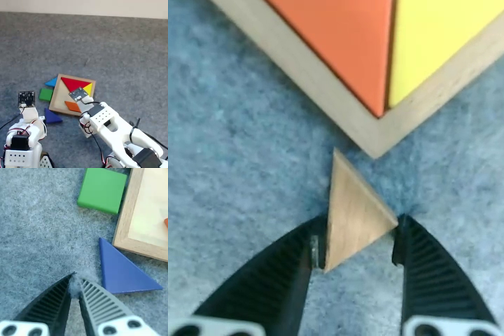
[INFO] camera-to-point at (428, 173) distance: 108 mm
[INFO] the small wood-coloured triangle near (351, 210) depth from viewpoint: 106 mm
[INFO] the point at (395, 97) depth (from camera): 87 mm
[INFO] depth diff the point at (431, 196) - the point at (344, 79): 25 mm
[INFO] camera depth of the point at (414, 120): 91 mm
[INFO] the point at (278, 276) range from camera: 91 mm
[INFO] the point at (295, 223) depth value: 118 mm
